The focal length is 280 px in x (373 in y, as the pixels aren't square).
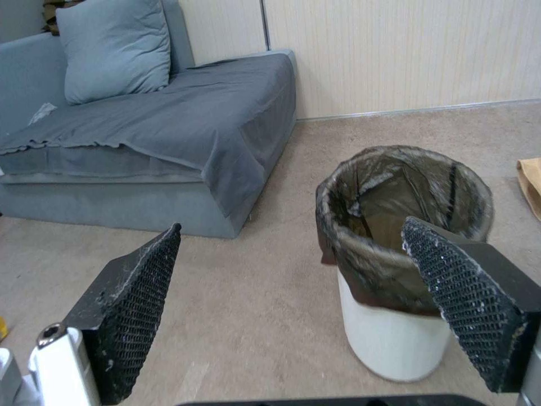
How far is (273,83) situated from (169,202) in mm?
484

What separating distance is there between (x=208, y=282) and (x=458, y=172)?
61.7 cm

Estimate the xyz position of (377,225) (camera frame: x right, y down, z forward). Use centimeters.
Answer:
(23.3, 3.0, 59.0)

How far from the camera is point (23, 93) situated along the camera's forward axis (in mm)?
1283

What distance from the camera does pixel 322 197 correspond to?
480 mm

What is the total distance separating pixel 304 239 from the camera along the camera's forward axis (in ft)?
2.706

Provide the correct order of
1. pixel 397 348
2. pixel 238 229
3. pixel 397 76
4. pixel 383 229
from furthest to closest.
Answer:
pixel 397 76 > pixel 238 229 > pixel 383 229 > pixel 397 348

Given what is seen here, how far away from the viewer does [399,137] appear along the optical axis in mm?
1109

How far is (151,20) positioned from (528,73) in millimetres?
1555

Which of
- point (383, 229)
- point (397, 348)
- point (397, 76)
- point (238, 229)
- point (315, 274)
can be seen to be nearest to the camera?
point (397, 348)

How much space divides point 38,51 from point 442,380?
186.5cm

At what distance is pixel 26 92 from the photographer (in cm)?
129.0

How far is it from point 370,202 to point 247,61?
85.9cm

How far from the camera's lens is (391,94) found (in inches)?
48.80

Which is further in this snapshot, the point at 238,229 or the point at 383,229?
the point at 238,229

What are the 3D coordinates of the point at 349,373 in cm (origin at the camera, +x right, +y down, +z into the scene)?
(15.9, 24.4, 53.8)

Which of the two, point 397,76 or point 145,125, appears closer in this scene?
point 145,125

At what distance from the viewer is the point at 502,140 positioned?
3.109ft

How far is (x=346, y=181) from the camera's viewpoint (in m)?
0.534

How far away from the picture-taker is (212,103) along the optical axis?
886 millimetres

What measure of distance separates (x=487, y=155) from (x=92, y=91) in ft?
5.336

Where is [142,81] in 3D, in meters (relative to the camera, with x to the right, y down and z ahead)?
(-0.552, -0.413, 1.203)

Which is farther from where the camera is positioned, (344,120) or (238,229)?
(344,120)
